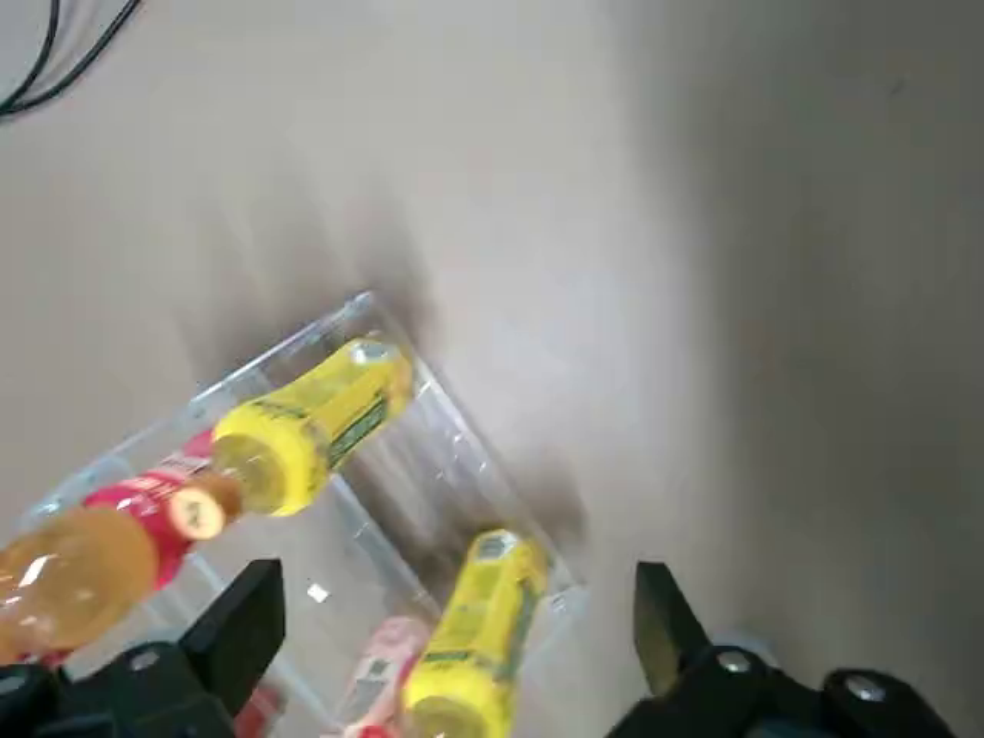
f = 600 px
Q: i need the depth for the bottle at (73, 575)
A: 28.7 cm
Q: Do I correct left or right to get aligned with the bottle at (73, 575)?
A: left
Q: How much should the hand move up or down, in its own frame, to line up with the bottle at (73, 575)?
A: down by 6.2 cm
